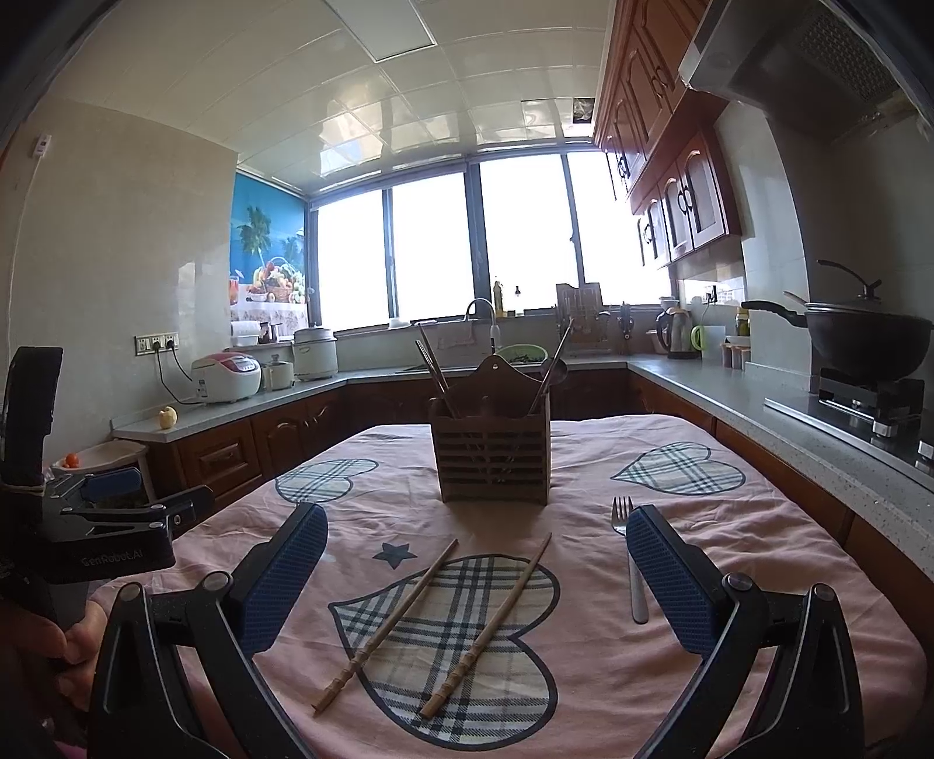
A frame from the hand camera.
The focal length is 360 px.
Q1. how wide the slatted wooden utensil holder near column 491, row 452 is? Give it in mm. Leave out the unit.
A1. 148

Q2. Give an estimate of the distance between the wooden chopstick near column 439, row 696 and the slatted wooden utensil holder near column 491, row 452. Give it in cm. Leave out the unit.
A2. 30.4

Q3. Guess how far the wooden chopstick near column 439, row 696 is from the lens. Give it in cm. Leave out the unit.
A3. 16.4

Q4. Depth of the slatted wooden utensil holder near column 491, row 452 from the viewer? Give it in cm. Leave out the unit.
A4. 44.1

